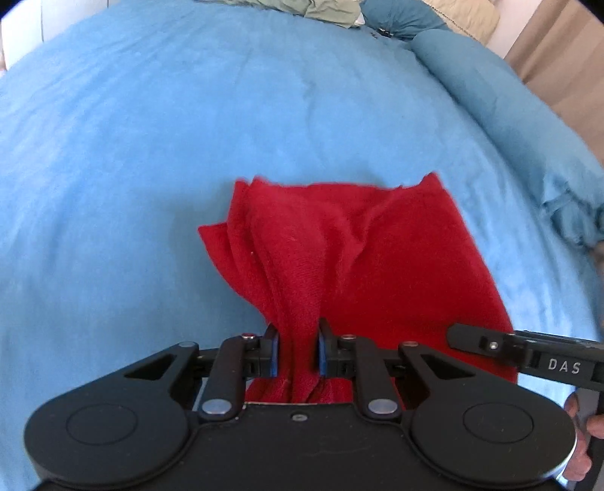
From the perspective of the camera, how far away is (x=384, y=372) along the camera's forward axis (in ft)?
0.255

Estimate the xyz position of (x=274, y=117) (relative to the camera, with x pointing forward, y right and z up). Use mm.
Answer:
(307, -31, 176)

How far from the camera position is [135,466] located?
0.037 meters

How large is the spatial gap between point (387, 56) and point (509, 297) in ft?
2.544

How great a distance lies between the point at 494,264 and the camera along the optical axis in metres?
0.306

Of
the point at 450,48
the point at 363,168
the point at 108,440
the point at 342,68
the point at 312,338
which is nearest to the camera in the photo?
the point at 108,440

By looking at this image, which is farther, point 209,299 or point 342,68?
point 342,68

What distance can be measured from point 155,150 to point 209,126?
6.8cm

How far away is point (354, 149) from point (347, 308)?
22.4 cm

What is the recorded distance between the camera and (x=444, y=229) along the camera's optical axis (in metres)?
0.190

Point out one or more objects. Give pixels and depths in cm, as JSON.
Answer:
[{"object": "blue bedspread", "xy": [151, 151], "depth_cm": 22.8}, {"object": "red cloth", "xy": [362, 261], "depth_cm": 19.3}]

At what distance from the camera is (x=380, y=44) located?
2.405 ft

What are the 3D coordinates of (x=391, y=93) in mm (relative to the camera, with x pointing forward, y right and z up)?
(478, 187, 347)

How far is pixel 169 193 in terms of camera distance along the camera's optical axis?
21.3cm

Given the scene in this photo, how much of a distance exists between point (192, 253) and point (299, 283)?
0.298 ft

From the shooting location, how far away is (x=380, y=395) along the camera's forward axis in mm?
66

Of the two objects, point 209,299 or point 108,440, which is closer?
point 108,440

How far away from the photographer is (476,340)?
0.496ft
